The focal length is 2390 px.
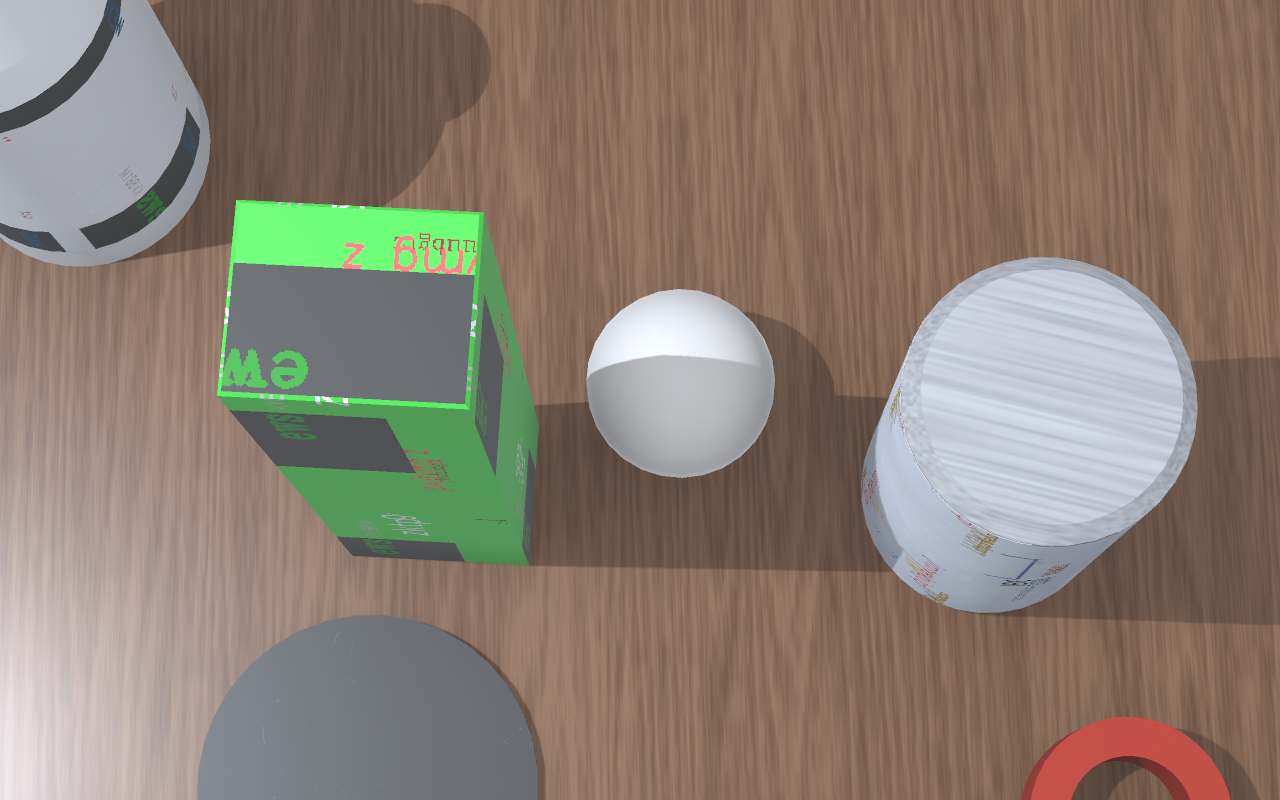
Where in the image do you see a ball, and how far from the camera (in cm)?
(680,383), 60.5 cm

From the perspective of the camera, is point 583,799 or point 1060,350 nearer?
point 1060,350

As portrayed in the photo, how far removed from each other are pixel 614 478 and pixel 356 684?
0.089 metres

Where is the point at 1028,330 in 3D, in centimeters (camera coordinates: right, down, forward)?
(8.6, -1.5, 53.2)

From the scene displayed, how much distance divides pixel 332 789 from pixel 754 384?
0.505 ft

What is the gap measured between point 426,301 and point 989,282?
0.470 feet

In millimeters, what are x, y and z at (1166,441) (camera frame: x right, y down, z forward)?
(116, 9, 526)

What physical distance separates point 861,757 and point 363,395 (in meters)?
0.233

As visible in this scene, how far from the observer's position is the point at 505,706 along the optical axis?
0.633 meters

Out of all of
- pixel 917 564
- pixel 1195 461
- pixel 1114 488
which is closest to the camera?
pixel 1114 488

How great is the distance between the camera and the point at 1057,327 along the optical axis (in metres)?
0.532

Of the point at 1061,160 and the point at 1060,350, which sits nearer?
the point at 1060,350

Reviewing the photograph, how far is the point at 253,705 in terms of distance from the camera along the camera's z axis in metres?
0.634

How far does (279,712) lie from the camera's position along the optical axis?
2.079ft

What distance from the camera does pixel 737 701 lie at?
25.07 inches

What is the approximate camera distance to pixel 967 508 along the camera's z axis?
0.526m

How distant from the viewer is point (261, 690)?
0.635 meters

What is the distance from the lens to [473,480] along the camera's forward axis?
524 mm

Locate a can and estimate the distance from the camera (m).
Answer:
(1026, 433), 0.527 m
